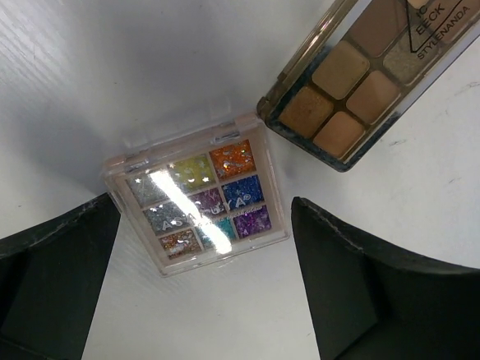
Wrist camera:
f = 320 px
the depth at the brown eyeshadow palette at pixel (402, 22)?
120mm
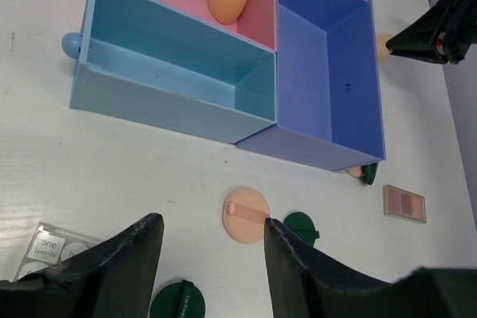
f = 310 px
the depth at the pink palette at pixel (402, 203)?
491mm
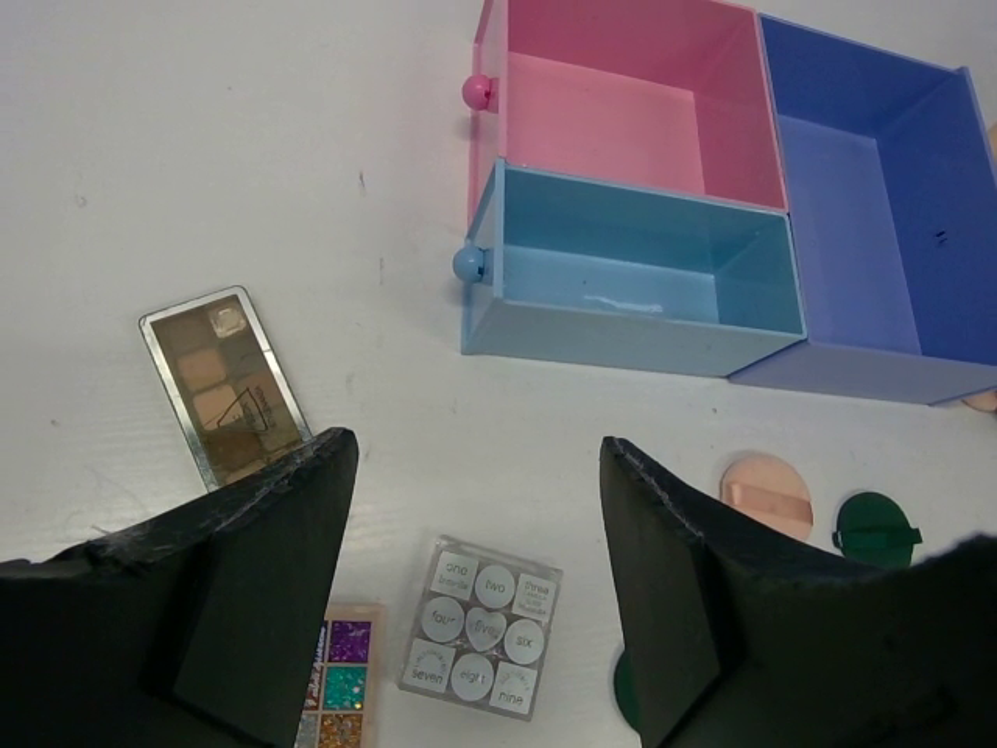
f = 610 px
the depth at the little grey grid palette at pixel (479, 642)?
284mm
